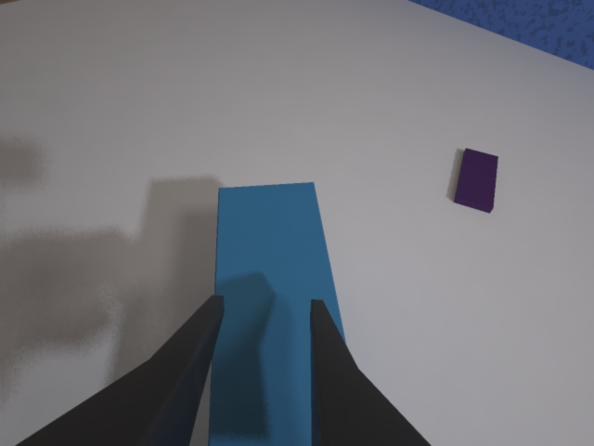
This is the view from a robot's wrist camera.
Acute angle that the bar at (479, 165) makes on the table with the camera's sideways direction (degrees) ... 67°
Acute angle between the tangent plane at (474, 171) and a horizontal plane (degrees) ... 0°
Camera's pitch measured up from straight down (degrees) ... 39°
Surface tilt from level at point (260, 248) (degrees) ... 0°
